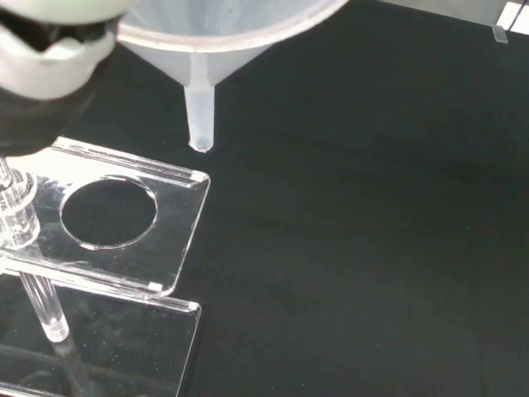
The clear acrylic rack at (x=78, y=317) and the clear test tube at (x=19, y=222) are 7.3 inches apart.
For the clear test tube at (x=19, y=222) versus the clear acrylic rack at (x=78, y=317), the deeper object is the clear acrylic rack.
